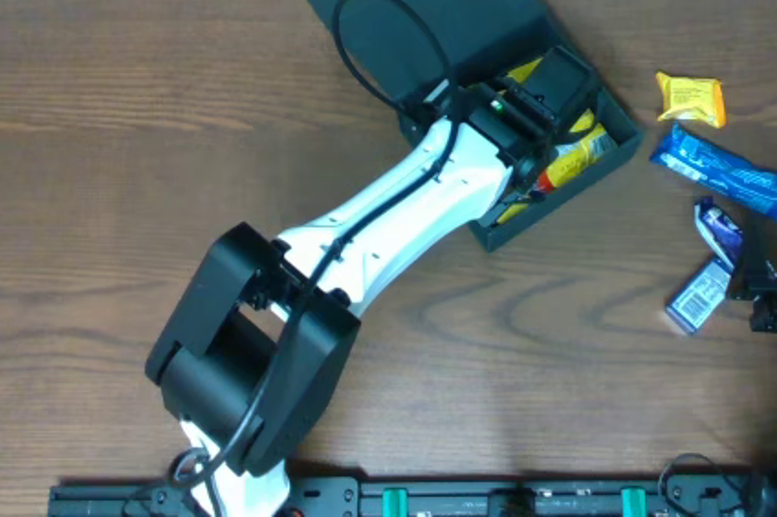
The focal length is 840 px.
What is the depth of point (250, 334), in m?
0.501
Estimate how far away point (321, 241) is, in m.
0.485
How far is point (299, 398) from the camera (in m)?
0.451
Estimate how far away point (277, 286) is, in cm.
48.2
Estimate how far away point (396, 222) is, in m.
0.513
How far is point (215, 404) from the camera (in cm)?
47.4
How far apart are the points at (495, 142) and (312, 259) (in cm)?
17.0
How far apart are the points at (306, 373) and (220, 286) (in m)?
0.068
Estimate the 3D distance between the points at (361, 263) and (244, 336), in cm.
8.4
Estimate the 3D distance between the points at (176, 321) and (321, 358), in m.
0.095
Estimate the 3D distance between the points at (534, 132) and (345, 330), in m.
0.226
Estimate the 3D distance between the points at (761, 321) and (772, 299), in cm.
3.3
